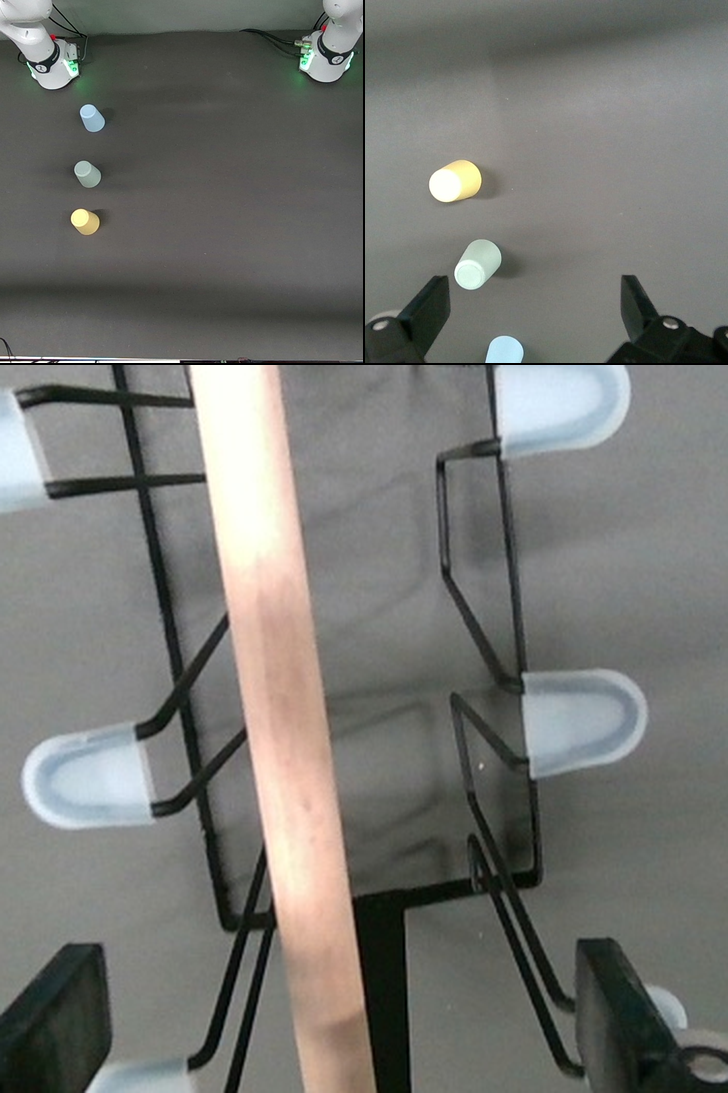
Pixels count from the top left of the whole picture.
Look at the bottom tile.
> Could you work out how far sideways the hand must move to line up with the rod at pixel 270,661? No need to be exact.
left: 1 cm
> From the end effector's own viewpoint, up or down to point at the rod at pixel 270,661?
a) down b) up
b
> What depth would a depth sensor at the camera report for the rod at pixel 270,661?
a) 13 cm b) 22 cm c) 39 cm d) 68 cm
a
